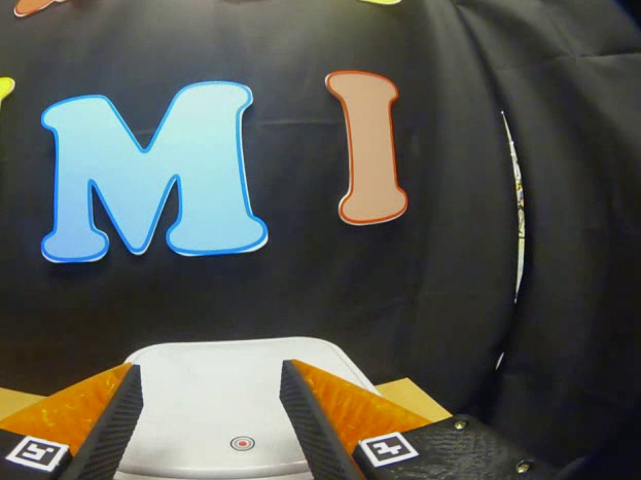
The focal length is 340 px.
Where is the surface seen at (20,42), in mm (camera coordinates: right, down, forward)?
(-509, -436, 299)

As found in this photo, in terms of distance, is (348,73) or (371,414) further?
(348,73)

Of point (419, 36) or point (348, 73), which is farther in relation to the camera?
point (419, 36)

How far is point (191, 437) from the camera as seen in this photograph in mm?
159

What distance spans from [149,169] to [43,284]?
0.277 metres

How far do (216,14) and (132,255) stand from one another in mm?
506

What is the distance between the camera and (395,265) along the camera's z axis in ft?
1.973

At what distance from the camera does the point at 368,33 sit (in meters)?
0.539

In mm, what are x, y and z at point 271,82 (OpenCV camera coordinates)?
(-62, -287, 471)

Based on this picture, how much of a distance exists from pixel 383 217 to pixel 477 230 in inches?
8.69

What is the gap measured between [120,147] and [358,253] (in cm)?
42.5

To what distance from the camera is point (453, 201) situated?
61.5 cm

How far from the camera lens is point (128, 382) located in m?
0.108

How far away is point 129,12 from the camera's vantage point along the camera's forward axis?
1.248 feet

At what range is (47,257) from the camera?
0.358 metres

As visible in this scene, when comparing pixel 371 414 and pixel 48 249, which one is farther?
pixel 48 249

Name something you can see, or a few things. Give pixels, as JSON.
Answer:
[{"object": "closed lid", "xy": [216, 407]}]

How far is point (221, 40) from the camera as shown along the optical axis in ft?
1.454
